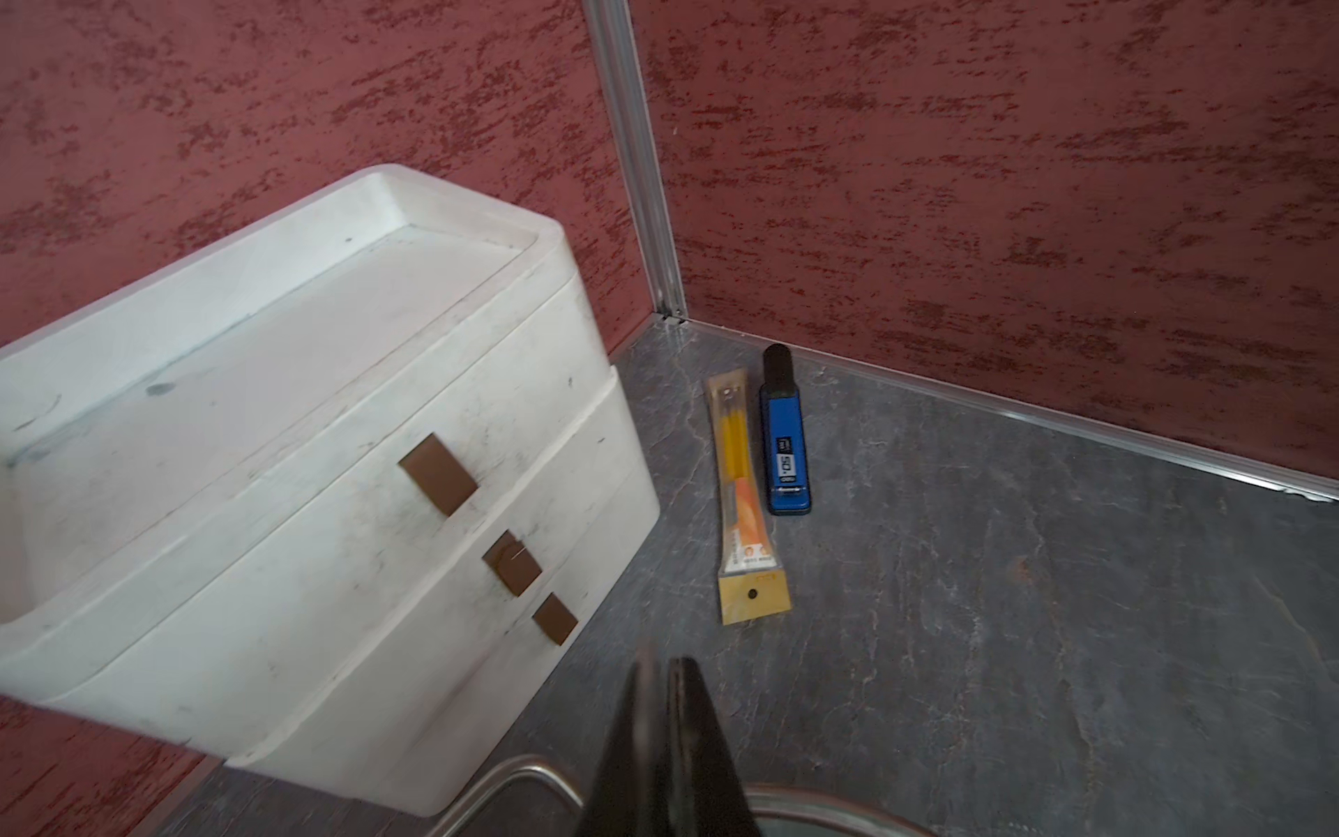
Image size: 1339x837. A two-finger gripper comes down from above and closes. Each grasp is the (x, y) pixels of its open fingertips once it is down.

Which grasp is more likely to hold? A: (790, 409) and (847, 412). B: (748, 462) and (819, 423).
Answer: B

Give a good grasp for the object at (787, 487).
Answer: [[753, 430], [812, 429]]

